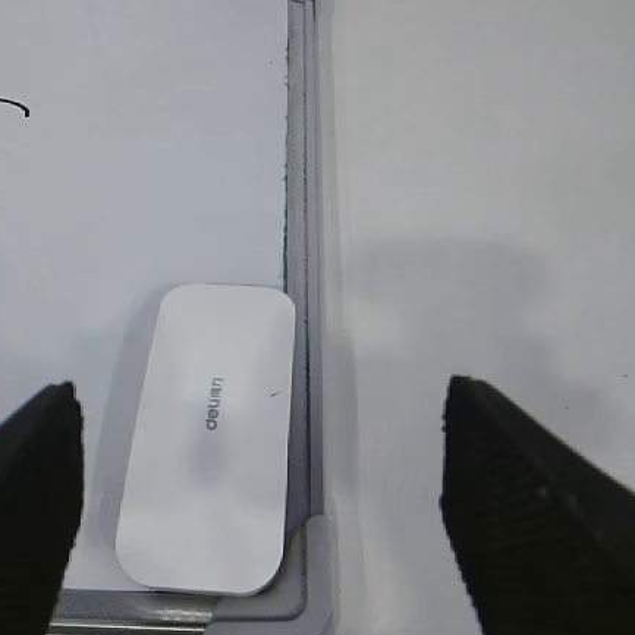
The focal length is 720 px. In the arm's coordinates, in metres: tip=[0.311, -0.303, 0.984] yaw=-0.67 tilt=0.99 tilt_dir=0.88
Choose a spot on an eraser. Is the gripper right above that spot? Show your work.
Eraser: at (207, 437)
Spot straight below the gripper: (241, 588)
Error right in the image ~ -0.013 m
Error up in the image ~ 0.053 m
Image right, in the arm's axes = (cos(yaw), sin(yaw)) = (cos(-0.67), sin(-0.67)) = (0.784, -0.621)
Image up, in the arm's axes = (-sin(yaw), cos(yaw)) = (0.621, 0.784)
Move = error right * image right + error up * image up = -0.013 * (0.784, -0.621) + 0.053 * (0.621, 0.784) = (0.023, 0.050) m
Goal = tip + move = (0.311, -0.303) + (0.023, 0.050) = (0.334, -0.253) m
Length of the move = sqrt(0.023**2 + 0.050**2) = 0.055 m
Lined up (within 0.02 m)? 0.055 >= 0.02, so no
